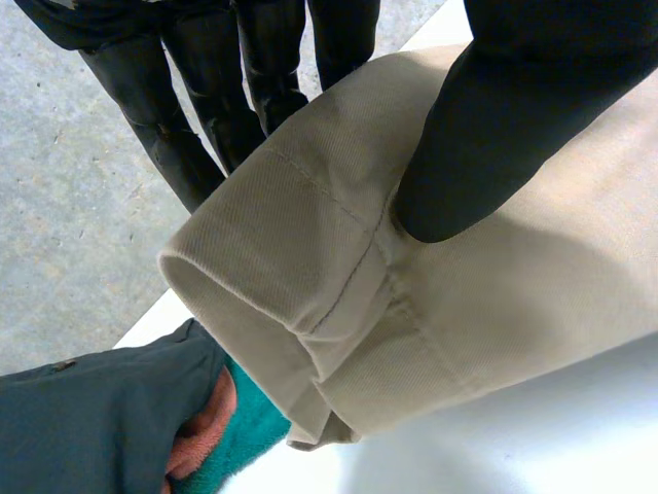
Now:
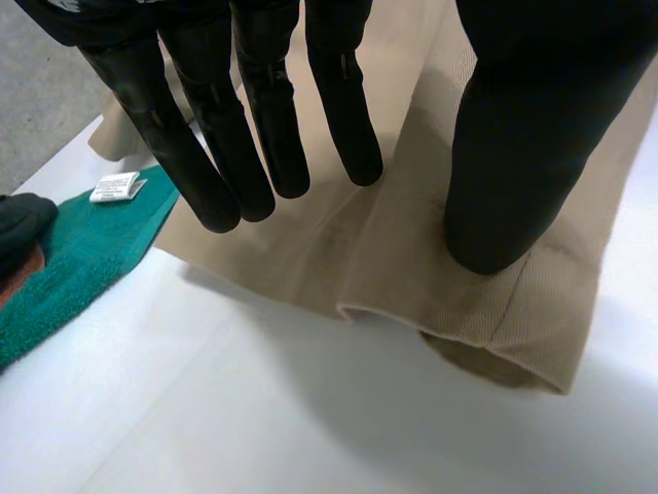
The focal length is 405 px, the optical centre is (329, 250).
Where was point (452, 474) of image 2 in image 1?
out of view
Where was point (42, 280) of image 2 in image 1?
[256, 407]
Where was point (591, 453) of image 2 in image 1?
out of view
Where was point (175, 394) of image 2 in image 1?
out of view
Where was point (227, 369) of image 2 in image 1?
out of view
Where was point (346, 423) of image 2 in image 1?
out of view
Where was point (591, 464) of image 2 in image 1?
out of view
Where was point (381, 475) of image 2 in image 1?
out of view
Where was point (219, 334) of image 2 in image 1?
[430, 474]
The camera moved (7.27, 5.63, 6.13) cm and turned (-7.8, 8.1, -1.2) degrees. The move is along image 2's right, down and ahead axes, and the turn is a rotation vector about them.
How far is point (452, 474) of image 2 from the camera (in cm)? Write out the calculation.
Match in image 1: out of view, so can't triangulate
Estimated depth ≈ 12.9 cm
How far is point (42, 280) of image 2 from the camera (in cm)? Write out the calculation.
Match in image 1: (256, 407)
Lens distortion: small
Without the rotation = (256, 407) rotated by (7.8, -8.1, 1.2) degrees = (197, 349)
Shift in x = 197 - 42 = 155 px
Pixels from centre = 197 - 329 = -132 px
Depth = (focal length × move right - pixels from centre × move ahead) / shift = (405 × 7.27 - (-132) × 6.13) / 155 = (2944.35 - (-809.16)) / 155 = 3753.51 / 155 = 24.2 cm
